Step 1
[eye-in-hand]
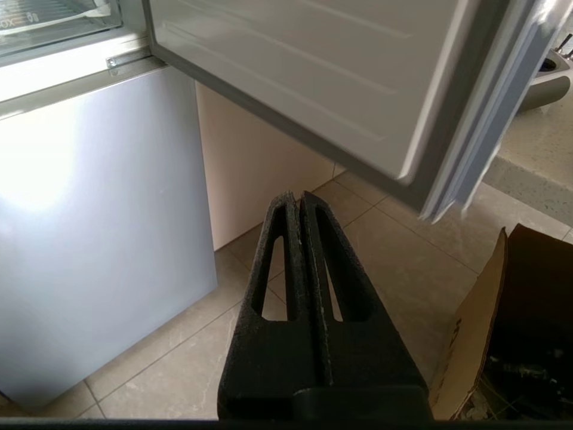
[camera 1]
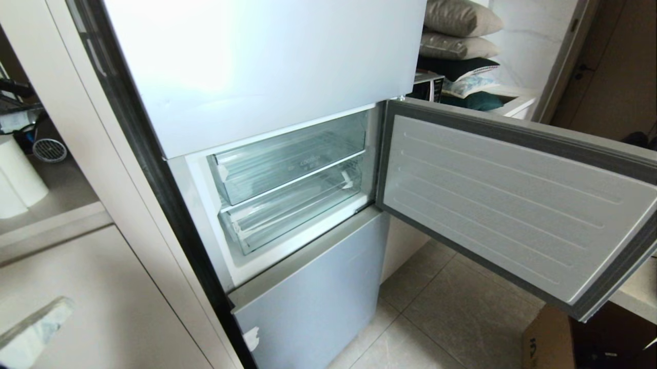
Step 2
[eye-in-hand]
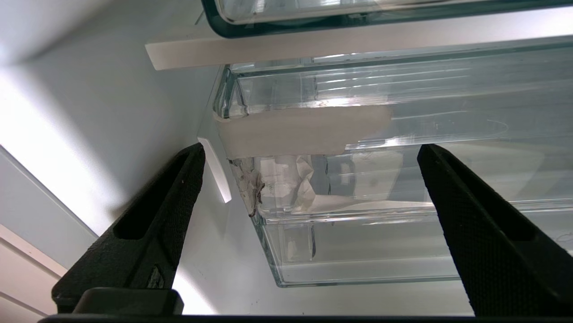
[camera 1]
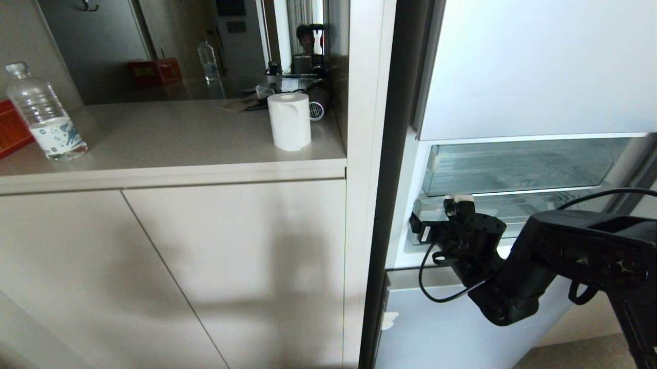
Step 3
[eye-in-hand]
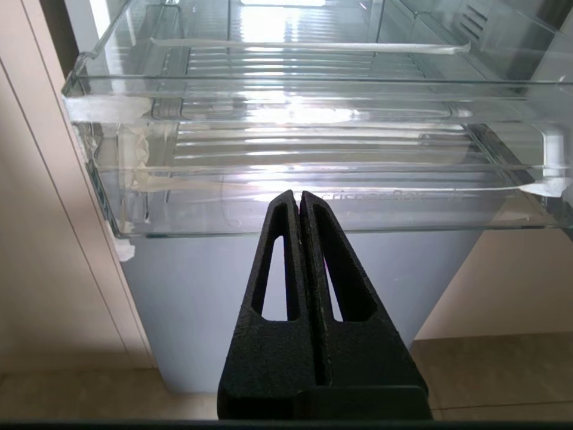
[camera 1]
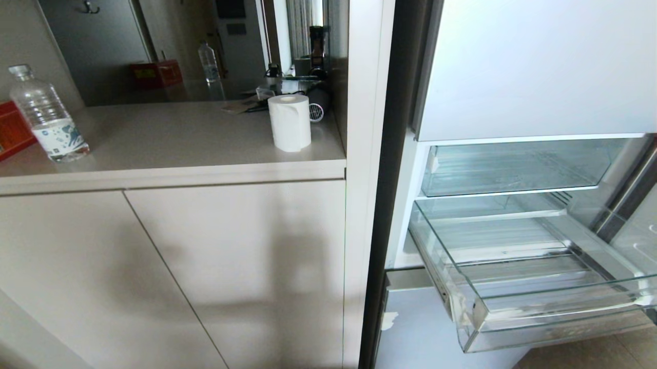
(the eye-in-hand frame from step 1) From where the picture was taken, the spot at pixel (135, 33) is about 68.6 centimetres away.
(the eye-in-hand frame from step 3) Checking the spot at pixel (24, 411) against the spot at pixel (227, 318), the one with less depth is the spot at pixel (227, 318).
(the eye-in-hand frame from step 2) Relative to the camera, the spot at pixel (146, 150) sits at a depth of 10.0 centimetres.
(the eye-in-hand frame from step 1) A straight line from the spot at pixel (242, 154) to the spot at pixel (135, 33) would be 45.3 centimetres long.
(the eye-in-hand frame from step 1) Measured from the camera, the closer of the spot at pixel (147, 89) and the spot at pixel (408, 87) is the spot at pixel (408, 87).
